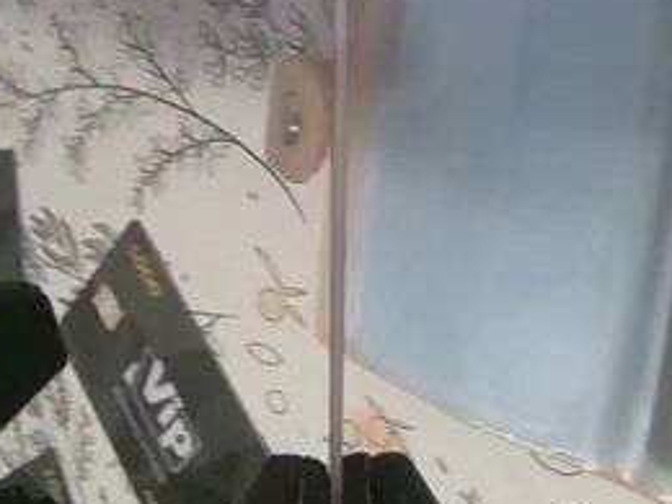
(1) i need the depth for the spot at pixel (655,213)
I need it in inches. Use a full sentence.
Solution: The spot at pixel (655,213) sits 7 in from the camera.
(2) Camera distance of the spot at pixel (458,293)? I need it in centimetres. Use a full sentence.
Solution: From where the picture was taken, the spot at pixel (458,293) is about 21 cm away.
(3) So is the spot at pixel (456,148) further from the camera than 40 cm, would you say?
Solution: Nope
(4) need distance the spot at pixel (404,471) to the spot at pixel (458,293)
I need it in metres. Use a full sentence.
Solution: The spot at pixel (404,471) and the spot at pixel (458,293) are 0.13 m apart.
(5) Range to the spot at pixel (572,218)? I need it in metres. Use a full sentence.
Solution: The spot at pixel (572,218) appears at a camera distance of 0.20 m.
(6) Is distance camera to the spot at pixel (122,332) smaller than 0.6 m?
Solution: Yep
